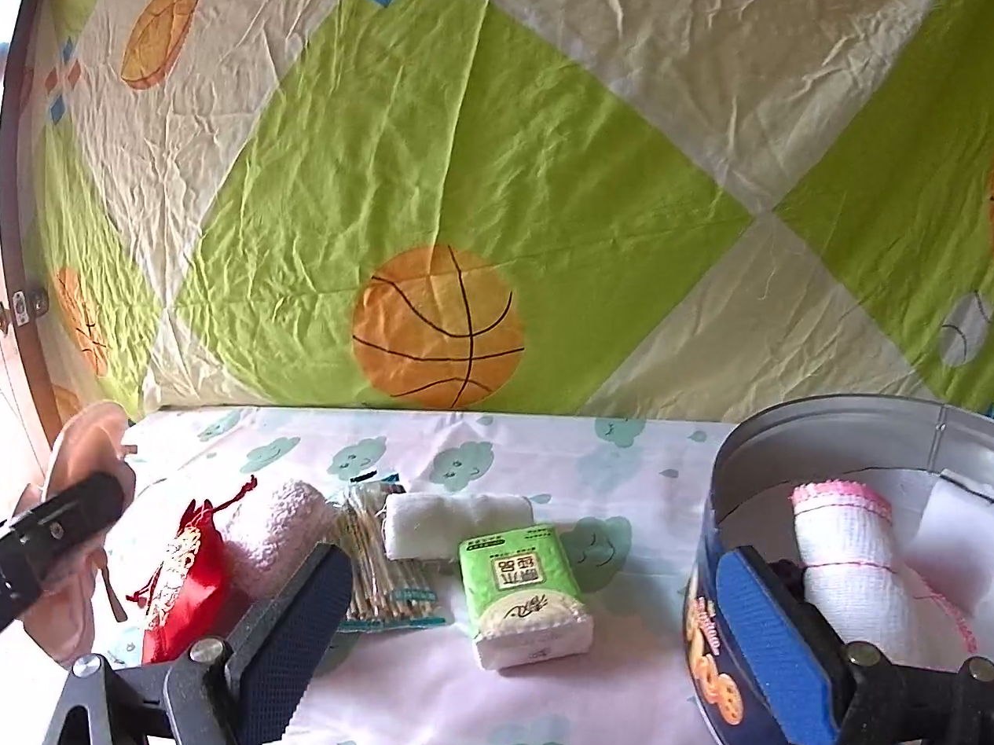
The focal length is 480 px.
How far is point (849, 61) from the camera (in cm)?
21.5
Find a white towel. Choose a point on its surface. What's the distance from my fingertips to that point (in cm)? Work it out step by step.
Where the fingertips would meet: at (536, 547), depth: about 12.9 cm
White towel: at (424, 524), depth: about 23.3 cm
Forward = object depth - fingertip depth = 23.3 - 12.9 = 10.4 cm
Right of the fingertips: about -5.5 cm
Down from the fingertips: about 1.8 cm
Total distance = sqrt(forward^2 + right^2 + down^2) = sqrt(10.4^2 + (-5.5)^2 + 1.8^2) = 11.9 cm
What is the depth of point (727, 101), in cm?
25.3
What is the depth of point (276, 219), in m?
0.341
